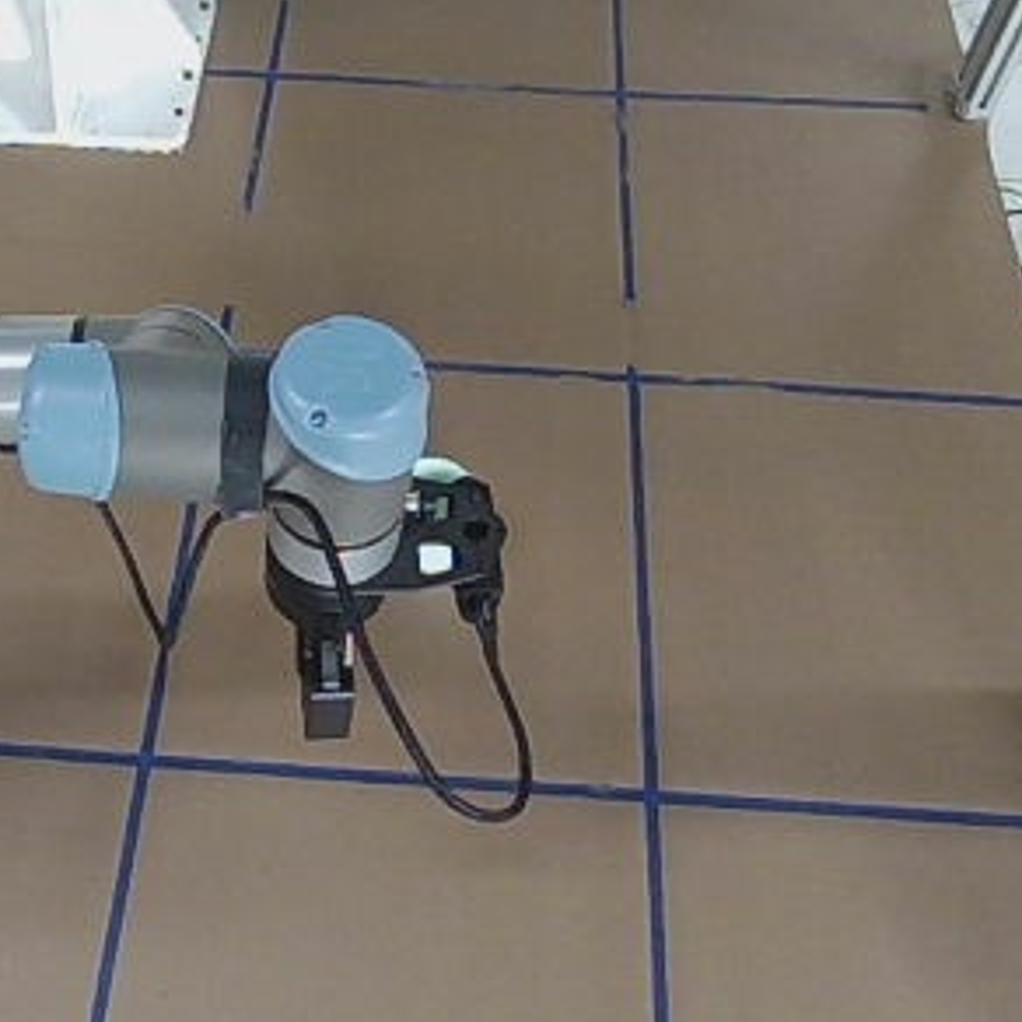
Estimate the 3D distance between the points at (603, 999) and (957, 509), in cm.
53.6
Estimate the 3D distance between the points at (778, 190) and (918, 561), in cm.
45.1
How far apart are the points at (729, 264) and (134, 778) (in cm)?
76.5
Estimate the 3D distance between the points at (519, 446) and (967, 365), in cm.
44.7
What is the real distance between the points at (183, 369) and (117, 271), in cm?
72.5
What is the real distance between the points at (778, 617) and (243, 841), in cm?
47.9
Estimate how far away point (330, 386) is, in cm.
59.9
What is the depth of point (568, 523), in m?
1.151
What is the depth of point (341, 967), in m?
0.937
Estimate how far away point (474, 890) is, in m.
0.966
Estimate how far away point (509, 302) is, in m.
1.289
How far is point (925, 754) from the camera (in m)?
1.029
